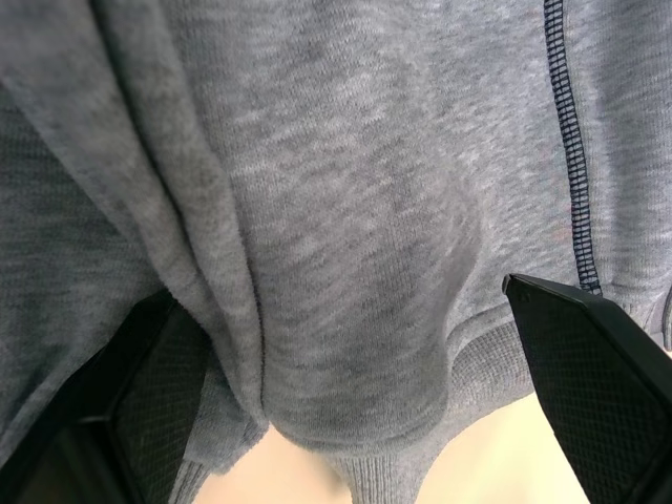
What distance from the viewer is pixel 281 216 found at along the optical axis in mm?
67

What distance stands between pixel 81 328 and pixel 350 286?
0.051 metres

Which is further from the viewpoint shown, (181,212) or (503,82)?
(503,82)

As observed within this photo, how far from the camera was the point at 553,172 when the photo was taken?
12.6 centimetres

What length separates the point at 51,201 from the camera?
6.8cm

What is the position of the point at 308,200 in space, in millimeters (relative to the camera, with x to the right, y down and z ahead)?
(-4, -9, 69)

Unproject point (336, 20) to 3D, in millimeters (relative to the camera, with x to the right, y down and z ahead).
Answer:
(1, -40, 71)

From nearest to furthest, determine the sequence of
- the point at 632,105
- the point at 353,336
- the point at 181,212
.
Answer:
the point at 181,212 → the point at 353,336 → the point at 632,105

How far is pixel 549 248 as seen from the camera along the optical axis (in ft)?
0.439

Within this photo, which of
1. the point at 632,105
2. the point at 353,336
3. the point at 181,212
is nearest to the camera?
the point at 181,212

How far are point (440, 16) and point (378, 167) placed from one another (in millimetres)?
46

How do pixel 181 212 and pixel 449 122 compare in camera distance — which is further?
pixel 449 122

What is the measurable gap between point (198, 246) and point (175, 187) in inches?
0.40

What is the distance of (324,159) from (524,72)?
0.245 feet

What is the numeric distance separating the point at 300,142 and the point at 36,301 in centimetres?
5.5

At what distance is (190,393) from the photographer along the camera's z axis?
7.5 centimetres

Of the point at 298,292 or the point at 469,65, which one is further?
the point at 469,65

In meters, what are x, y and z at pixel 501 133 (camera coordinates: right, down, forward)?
(0.047, -0.033, 0.114)

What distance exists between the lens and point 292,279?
7.2 cm

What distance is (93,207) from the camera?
0.069 m

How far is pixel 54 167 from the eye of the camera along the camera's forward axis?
0.227ft

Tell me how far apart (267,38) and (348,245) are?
37 mm

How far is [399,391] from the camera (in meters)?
0.092
